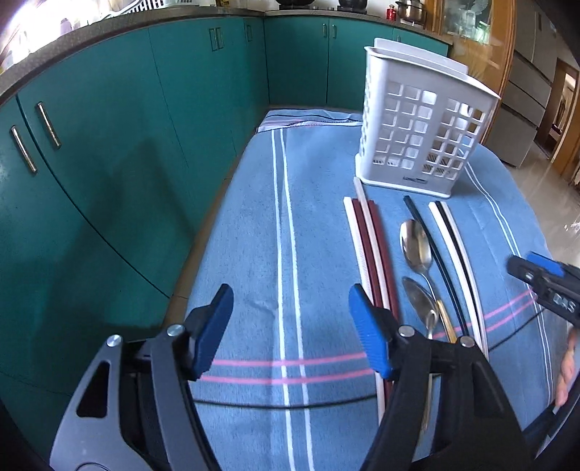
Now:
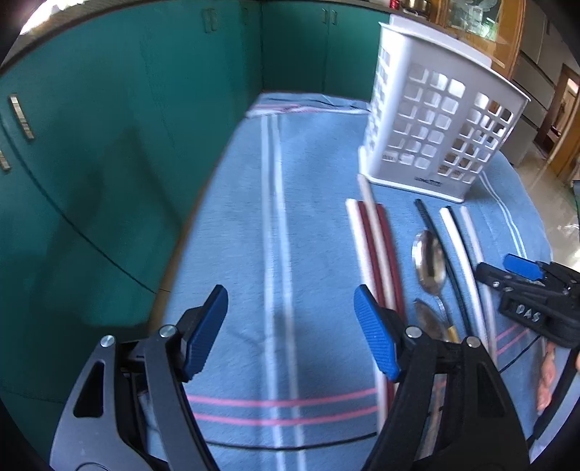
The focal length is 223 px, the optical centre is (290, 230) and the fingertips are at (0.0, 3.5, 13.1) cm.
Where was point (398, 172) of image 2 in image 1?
[387, 173]
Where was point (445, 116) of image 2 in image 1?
[422, 122]
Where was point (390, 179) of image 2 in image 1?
[381, 180]
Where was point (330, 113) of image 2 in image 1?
[329, 126]
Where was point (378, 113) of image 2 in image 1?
[367, 124]
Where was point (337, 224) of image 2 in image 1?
[335, 217]
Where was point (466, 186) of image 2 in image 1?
[450, 182]
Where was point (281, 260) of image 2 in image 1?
[287, 246]
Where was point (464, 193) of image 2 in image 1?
[450, 188]
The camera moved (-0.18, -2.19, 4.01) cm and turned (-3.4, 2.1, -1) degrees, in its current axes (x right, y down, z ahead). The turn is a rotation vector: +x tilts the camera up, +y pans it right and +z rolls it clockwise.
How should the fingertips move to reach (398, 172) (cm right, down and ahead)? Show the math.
Match in image 1: (387, 173)
Lens distortion: too large to triangulate
Depth: about 20.6 cm
Right of the camera: about 11.2 cm
Down from the camera: about -6.0 cm
From the fingertips = (right, down, depth) - fingertips = (11.2, -6.0, 20.6) - (0.0, 3.5, 13.1) = (11.2, -9.5, 7.5) cm
Between the fingers? no
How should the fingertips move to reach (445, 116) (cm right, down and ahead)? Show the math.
Match in image 1: (422, 122)
Lens distortion: too large to triangulate
Depth: about 13.7 cm
Right of the camera: about 13.2 cm
Down from the camera: about -9.7 cm
From the fingertips = (right, down, depth) - fingertips = (13.2, -9.7, 13.7) - (0.0, 3.5, 13.1) = (13.2, -13.2, 0.6) cm
Between the fingers? no
